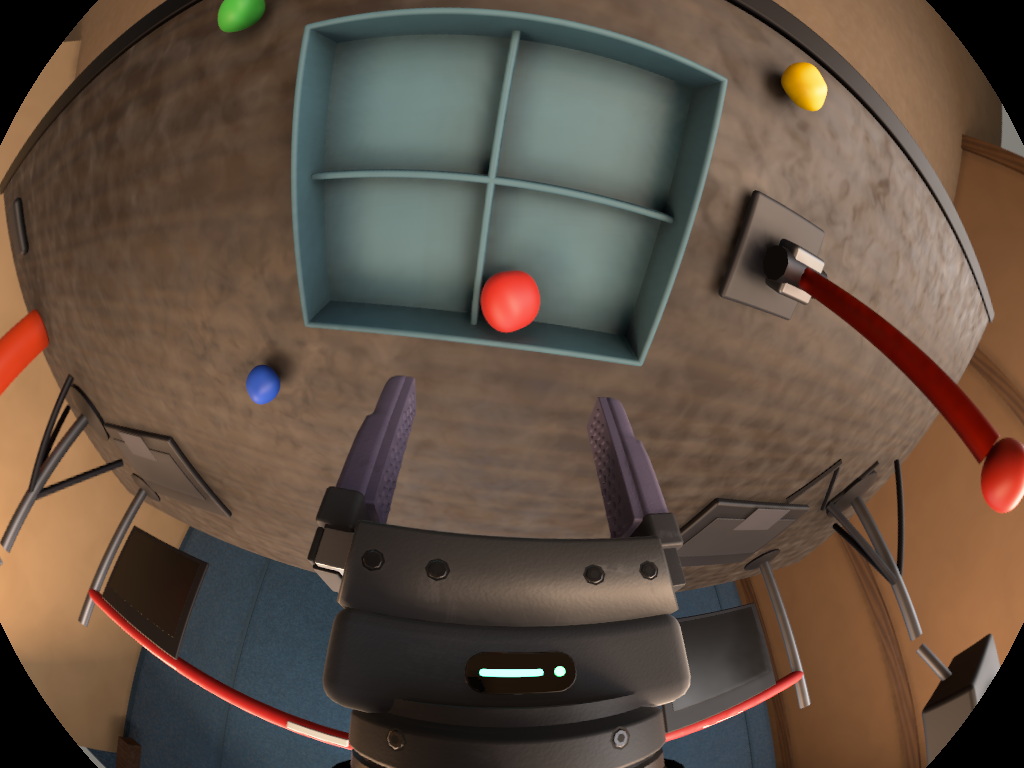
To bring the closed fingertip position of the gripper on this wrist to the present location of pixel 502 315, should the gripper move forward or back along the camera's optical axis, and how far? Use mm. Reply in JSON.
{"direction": "forward", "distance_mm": 89}

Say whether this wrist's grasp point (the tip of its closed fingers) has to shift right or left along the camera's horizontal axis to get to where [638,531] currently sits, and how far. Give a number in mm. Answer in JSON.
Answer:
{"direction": "right", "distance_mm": 38}

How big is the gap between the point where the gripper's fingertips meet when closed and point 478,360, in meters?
0.176

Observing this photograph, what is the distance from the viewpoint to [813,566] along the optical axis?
150.6cm

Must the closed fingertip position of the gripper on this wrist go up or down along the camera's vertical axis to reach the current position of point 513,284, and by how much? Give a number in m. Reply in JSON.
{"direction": "up", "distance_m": 0.072}

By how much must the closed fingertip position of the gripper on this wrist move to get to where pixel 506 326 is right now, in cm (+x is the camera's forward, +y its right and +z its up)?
(9.5, -0.1, 4.6)

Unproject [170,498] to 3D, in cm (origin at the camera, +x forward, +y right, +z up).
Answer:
(54.5, -91.7, -30.7)

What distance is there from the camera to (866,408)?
353mm

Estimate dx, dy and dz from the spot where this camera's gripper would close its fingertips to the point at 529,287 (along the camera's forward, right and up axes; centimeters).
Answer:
(9.1, 1.4, 7.2)

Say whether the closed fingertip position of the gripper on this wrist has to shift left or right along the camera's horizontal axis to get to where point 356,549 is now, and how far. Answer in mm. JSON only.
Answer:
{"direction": "left", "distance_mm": 29}

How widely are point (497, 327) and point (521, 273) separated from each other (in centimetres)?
4.0

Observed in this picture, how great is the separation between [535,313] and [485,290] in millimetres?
38

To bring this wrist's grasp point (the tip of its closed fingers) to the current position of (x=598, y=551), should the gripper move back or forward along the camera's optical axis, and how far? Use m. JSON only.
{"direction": "back", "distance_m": 0.065}

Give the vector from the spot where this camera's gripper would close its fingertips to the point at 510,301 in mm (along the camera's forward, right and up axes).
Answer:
(85, 1, 61)

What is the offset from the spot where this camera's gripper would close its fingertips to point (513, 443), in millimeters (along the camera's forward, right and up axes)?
(237, 4, -57)

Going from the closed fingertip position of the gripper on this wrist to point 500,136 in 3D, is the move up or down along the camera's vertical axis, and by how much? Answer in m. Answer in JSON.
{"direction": "up", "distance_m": 0.156}

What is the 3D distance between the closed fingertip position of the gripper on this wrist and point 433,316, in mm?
145

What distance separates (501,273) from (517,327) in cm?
3.8

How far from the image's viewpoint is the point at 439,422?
348 millimetres

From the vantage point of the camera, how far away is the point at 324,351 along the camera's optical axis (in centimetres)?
29.3
